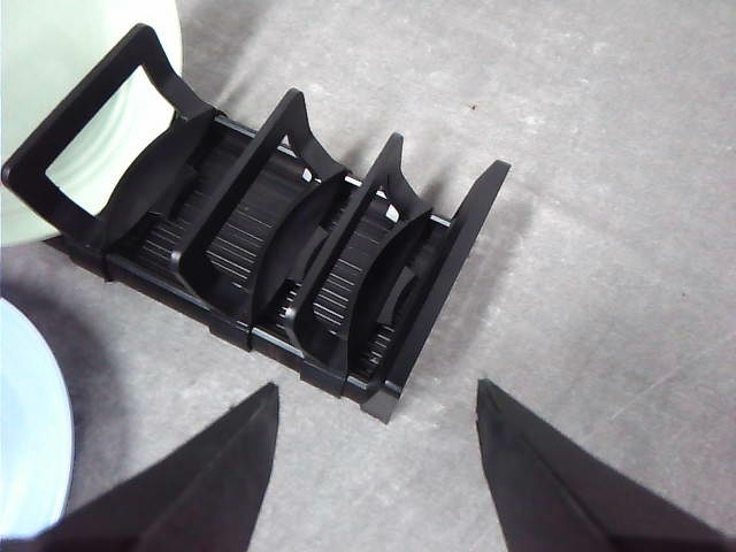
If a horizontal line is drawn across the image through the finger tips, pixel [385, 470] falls below it.
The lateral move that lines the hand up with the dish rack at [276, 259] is 5.2 centimeters to the left.
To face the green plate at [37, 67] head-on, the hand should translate 20.7 centimeters to the left and 7.6 centimeters up.
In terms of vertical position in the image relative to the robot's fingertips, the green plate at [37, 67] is further up.
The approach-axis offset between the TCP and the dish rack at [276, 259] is 14.5 centimeters.
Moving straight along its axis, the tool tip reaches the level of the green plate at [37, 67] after 23.5 centimeters.
